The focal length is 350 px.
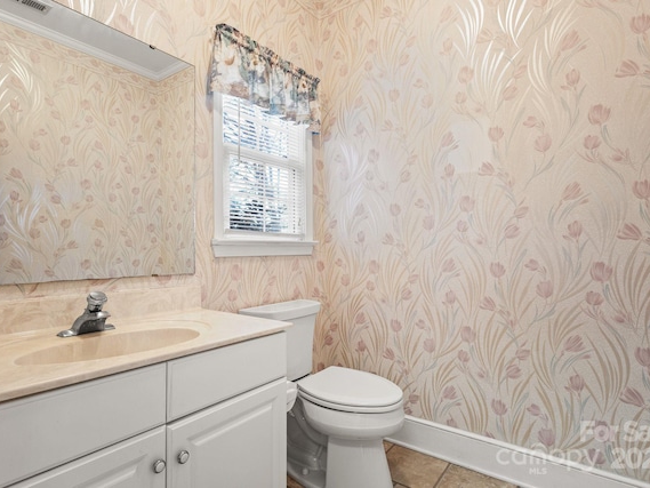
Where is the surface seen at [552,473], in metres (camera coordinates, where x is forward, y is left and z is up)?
(1.51, -1.00, -1.01)

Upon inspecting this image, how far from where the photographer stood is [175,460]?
941 millimetres

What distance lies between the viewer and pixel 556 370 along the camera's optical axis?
1.52 m

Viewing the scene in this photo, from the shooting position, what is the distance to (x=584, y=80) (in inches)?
57.5

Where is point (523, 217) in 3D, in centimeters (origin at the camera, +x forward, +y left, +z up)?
(159, -92, 12)

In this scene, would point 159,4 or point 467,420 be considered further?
point 467,420

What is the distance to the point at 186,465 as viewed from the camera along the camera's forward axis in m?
0.96

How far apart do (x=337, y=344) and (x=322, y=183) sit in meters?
1.03

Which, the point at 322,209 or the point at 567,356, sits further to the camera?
the point at 322,209

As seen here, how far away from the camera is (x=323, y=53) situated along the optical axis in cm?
227

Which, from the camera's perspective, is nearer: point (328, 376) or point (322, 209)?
point (328, 376)

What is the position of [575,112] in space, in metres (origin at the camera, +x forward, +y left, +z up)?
(1.48, -1.08, 0.57)

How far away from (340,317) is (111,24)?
5.87ft

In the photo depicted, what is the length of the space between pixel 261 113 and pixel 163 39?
549 millimetres

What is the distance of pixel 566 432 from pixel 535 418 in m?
0.12

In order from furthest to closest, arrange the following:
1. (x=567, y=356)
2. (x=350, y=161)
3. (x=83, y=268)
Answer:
(x=350, y=161), (x=567, y=356), (x=83, y=268)

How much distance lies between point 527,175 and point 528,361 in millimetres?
853

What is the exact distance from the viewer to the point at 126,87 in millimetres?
1383

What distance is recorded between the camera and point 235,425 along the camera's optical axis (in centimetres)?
109

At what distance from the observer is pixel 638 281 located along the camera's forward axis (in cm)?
137

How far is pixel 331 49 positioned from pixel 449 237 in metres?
1.42

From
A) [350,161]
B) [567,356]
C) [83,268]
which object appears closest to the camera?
[83,268]

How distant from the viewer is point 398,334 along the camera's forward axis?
77.1 inches
